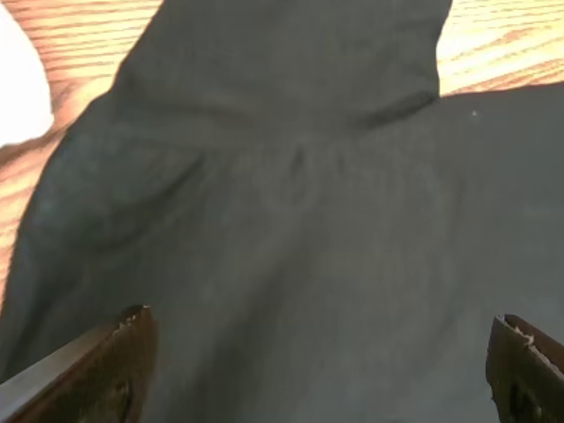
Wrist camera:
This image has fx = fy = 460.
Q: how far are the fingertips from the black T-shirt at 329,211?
Around 6.5 inches.

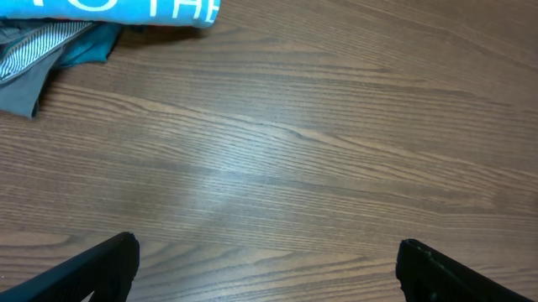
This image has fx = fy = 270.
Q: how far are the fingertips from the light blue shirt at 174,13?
Around 10.6 inches.

